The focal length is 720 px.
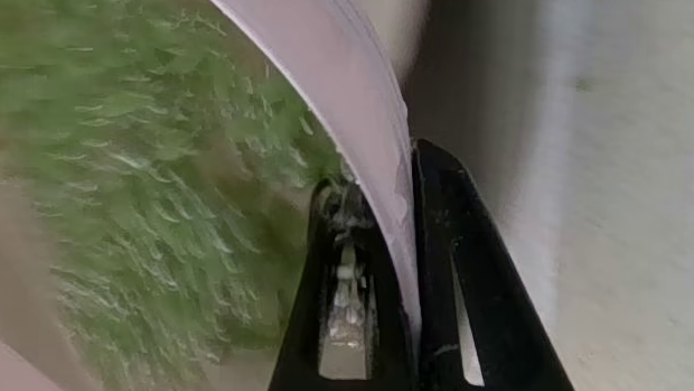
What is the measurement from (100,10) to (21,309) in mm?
90

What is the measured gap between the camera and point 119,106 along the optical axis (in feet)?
0.562

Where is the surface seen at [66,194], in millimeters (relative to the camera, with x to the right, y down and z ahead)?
(-73, 0, 186)

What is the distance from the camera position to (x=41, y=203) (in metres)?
0.189

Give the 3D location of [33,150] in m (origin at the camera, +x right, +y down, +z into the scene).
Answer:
(-0.081, -0.011, 0.183)

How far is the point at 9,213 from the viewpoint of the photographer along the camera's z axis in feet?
0.627

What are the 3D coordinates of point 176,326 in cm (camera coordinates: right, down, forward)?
(-4.5, 3.4, 18.8)

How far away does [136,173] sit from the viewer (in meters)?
0.178

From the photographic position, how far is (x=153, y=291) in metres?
0.187

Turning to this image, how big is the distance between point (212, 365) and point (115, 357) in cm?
2.9

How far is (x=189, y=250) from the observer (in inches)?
7.09

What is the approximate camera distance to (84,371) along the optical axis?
200 millimetres

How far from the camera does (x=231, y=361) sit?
0.608 feet

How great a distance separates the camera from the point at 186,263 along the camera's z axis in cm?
18.2
